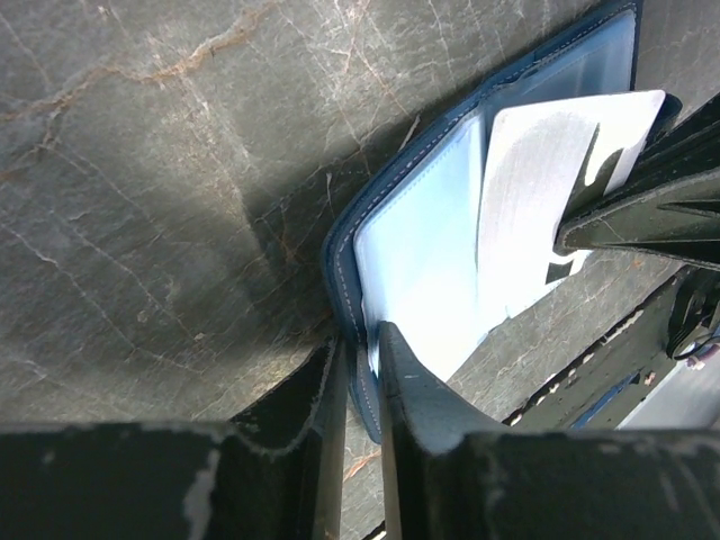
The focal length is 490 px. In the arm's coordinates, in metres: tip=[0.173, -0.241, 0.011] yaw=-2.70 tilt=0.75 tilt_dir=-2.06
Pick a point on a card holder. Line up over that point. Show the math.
Card holder: pixel (388, 270)
Where the gripper would land: (349, 323)
Offset right in the image ≈ 0.009 m
Offset up in the image ≈ 0.019 m
Image right, in the arm's axes = (cos(yaw), sin(yaw)) = (cos(-2.70), sin(-2.70)) = (-0.904, -0.427)
Image up, in the arm's axes = (-sin(yaw), cos(yaw)) = (0.427, -0.904)
Move = offset right · image right + offset up · image up = 0.009 · (-0.904, -0.427) + 0.019 · (0.427, -0.904) = (0.000, -0.021) m
New position = tip + move = (0.173, -0.241) + (0.000, -0.021) = (0.173, -0.262) m
Distance to move = √(0.000² + (-0.021)²) = 0.021 m
Lined up already (within 0.02 m)? 0.021 ≥ 0.02, so no
